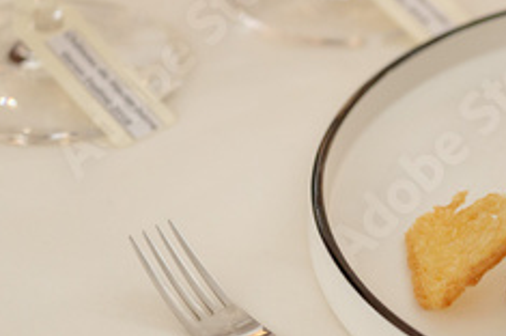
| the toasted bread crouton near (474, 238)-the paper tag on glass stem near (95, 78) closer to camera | The toasted bread crouton |
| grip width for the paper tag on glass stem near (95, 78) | 0.020m |
